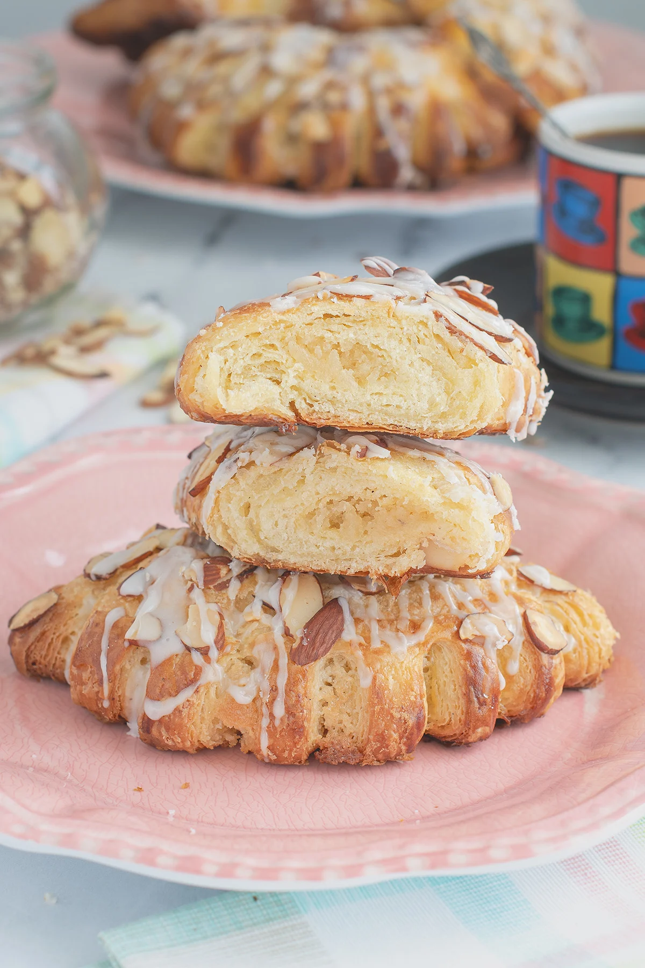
Actual length of the scattered sliced almond near (319, 634), please. Reply in plain English.
Answer: Around 1.8 cm, longest side.
Which is farther away in this picture, the metal spoon handle or the scattered sliced almond near (319, 634)? Reply in plain English.
Answer: The metal spoon handle is further away.
